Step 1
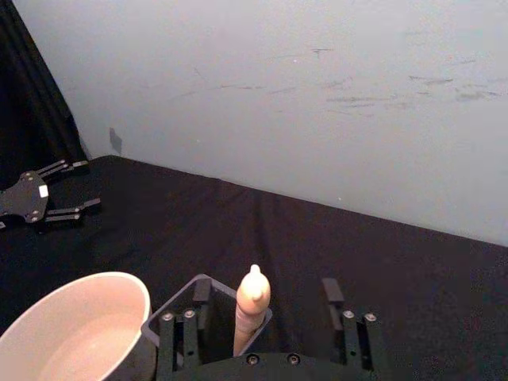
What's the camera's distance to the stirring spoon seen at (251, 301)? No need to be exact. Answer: About 15 cm
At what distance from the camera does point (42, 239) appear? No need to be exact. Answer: About 53 cm
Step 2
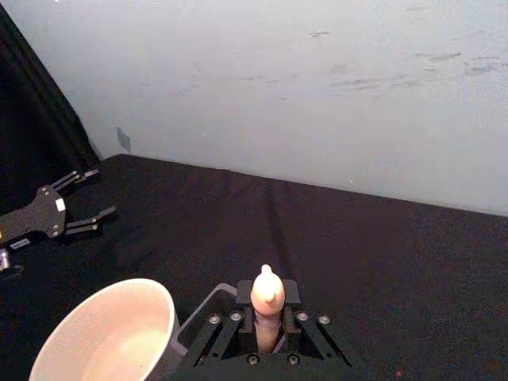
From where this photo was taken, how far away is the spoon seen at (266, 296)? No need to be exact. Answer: About 14 cm
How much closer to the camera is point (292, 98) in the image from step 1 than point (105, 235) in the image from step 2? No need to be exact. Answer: 12 cm
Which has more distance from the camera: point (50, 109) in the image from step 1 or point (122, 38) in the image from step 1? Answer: Point (50, 109) in the image from step 1
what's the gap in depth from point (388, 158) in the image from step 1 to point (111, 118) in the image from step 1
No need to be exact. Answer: About 39 cm
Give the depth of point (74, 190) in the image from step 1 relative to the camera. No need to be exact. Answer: About 70 cm
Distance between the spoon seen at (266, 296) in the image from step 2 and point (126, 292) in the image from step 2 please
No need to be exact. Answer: About 24 cm
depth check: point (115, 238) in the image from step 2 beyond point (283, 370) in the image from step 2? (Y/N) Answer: Y
